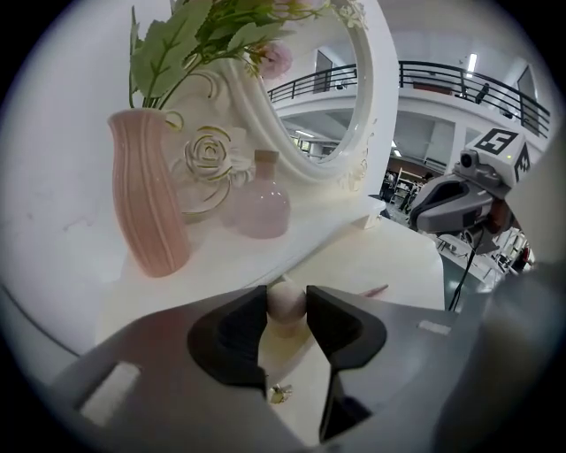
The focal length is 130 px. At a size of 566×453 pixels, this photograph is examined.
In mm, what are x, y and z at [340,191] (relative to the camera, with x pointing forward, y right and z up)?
(431, 189, 110)

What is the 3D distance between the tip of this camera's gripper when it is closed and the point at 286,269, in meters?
0.029

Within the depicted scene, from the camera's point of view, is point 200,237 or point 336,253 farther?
point 336,253

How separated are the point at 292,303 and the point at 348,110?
435.4 centimetres

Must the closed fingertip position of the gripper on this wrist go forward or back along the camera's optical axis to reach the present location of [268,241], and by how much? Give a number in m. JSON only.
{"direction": "forward", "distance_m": 0.054}

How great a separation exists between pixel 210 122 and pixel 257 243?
0.537ft

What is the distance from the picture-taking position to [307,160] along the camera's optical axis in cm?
25.2

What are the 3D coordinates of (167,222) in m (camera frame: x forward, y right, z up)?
(0.085, -0.092, 0.001)

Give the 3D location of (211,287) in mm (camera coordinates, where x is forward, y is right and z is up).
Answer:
(97, -61, -54)

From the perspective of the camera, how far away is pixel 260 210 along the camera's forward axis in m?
0.157

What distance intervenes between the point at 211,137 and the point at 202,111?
0.038 m

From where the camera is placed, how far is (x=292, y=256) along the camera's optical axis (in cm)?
15.0

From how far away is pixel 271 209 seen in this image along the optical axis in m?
0.163

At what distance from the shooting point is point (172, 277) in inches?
3.70

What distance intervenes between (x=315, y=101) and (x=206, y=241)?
468.0 cm

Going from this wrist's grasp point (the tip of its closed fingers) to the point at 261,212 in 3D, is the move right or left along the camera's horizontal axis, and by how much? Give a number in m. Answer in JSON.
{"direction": "left", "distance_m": 0.036}

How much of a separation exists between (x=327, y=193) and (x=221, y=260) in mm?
342

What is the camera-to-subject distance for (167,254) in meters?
0.089

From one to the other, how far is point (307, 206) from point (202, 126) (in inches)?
9.59

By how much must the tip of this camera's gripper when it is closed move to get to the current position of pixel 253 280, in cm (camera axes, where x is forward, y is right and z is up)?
(0.2, -3.6, 0.3)

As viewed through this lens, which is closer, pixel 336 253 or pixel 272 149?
pixel 272 149

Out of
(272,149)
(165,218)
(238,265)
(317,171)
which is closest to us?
(165,218)

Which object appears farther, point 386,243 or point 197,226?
point 386,243

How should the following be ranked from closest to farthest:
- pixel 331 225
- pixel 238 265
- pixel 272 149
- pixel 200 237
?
pixel 238 265, pixel 200 237, pixel 272 149, pixel 331 225

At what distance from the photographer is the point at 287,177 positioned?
250 millimetres

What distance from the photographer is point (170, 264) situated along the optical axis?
9.3 centimetres

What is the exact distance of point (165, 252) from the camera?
88 mm
